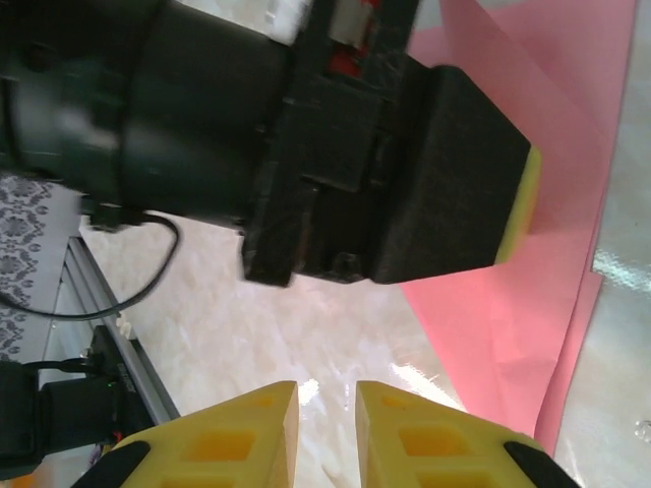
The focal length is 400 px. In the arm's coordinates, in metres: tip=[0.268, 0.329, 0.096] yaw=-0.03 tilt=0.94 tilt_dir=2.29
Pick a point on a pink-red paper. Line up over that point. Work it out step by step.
Pink-red paper: pixel (505, 325)
Spot straight below the gripper: (480, 367)
Offset right in the image ≈ 0.011 m
Offset up in the image ≈ 0.015 m
Image right, in the arm's axes = (cos(yaw), sin(yaw)) = (cos(-0.03), sin(-0.03)) = (1.000, -0.030)
Image up, in the arm's axes = (-sin(yaw), cos(yaw)) = (0.030, 1.000)
Move = offset right × image right + offset up × image up = 0.011 × (1.000, -0.030) + 0.015 × (0.030, 1.000) = (0.011, 0.015) m
New position = tip + move = (0.268, 0.329) + (0.011, 0.015) = (0.279, 0.344) m
Length of the move = √(0.011² + 0.015²) = 0.019 m
Already lined up (within 0.02 m)? 0.019 < 0.02, so yes
